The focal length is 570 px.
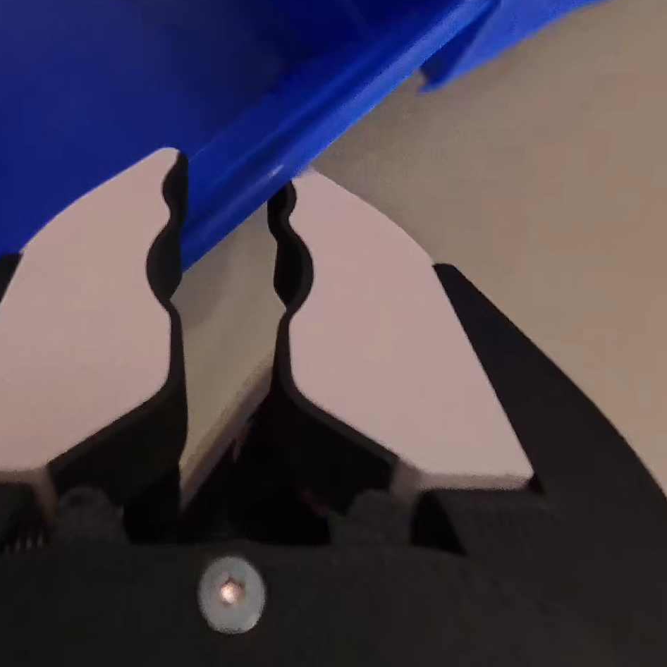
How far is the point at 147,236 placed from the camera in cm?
9.3

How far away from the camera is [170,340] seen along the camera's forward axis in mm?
79

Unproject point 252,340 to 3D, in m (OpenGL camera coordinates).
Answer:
(-0.033, -0.001, -0.225)

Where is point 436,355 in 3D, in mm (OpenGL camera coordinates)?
(13, -2, -84)

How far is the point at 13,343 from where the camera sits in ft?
0.243

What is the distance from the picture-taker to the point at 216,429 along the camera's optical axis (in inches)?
9.14

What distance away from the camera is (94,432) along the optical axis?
0.067m

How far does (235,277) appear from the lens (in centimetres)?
21.6

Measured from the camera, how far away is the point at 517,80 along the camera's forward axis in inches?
8.60

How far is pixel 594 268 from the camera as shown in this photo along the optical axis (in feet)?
0.816

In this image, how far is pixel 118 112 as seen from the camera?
0.177 metres
